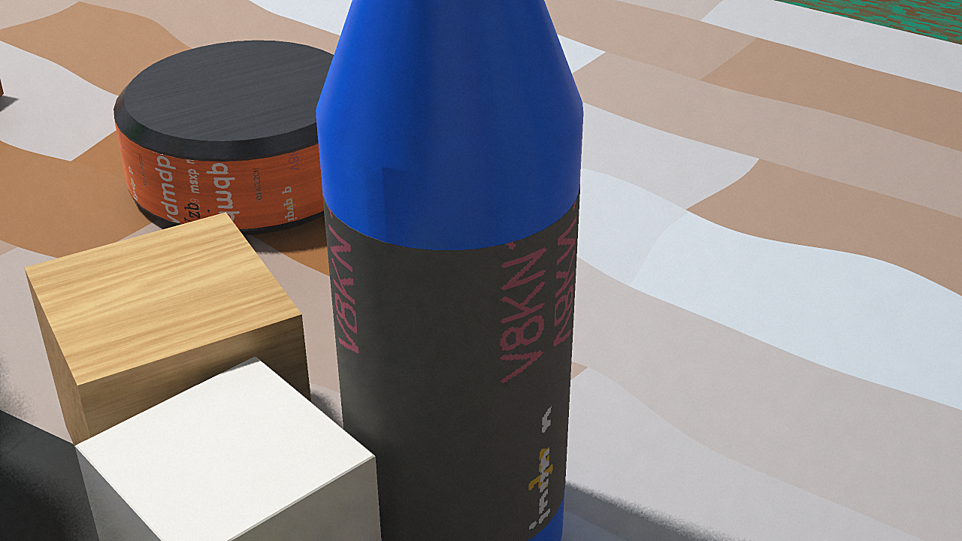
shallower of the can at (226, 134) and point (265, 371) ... point (265, 371)
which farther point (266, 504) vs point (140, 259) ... point (140, 259)
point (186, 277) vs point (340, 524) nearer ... point (340, 524)
